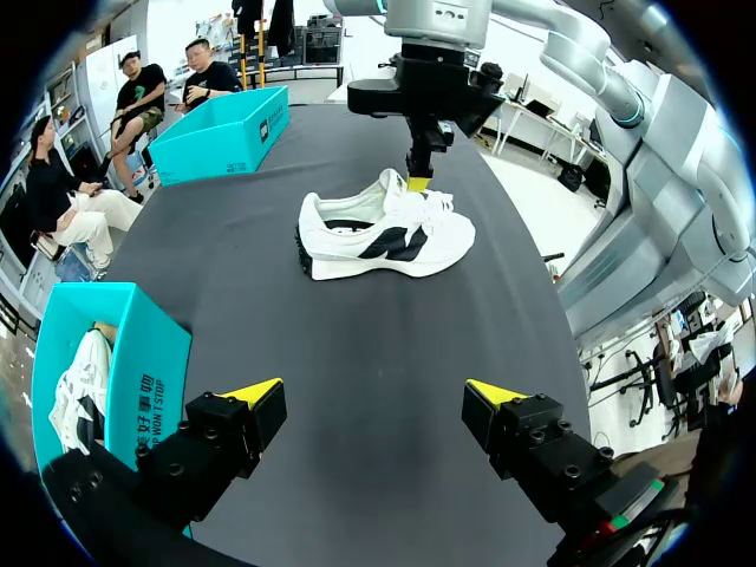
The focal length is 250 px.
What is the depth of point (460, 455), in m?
0.254
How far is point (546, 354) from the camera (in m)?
0.344
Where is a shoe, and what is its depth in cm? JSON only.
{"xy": [390, 227], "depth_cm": 32.0}
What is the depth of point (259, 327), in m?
0.311
